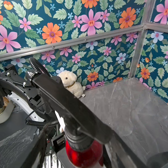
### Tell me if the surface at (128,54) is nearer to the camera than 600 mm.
No.

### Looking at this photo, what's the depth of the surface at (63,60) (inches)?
Depth: 26.0 in.

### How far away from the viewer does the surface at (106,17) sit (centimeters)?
Roughly 59.1 cm.

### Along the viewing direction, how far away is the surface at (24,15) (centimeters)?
Estimated at 45.2 cm.

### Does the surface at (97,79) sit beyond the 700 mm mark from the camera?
Yes.

